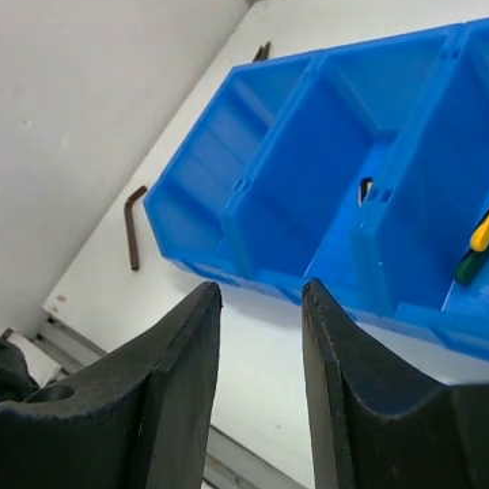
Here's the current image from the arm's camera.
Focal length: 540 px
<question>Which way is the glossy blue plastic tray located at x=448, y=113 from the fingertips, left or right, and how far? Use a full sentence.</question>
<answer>The left-right offset of the glossy blue plastic tray located at x=448, y=113 with respect to the end effector is 134 mm right.</answer>
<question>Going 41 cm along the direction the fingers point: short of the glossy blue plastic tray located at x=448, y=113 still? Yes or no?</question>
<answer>No</answer>
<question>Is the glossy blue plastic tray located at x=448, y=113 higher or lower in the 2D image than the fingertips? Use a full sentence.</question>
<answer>The glossy blue plastic tray located at x=448, y=113 is higher in the 2D image.</answer>
